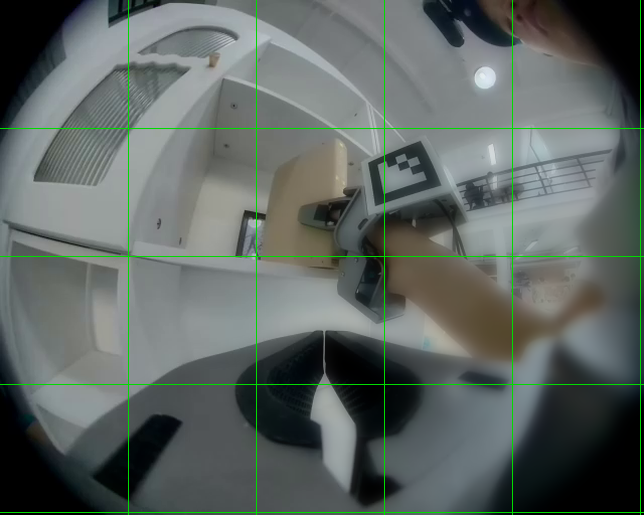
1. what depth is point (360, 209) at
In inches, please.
4.9 in.
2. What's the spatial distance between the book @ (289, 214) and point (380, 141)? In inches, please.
24.8 in.
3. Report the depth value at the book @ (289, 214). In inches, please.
10.0 in.
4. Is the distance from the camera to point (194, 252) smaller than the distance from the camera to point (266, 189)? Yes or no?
Yes.
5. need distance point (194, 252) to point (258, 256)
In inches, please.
9.4 in.
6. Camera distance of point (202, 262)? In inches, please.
5.3 in.
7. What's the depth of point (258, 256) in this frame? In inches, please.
14.5 in.
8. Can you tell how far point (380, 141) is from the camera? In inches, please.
22.2 in.
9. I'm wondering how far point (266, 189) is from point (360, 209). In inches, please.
15.5 in.
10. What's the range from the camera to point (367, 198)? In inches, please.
4.6 in.
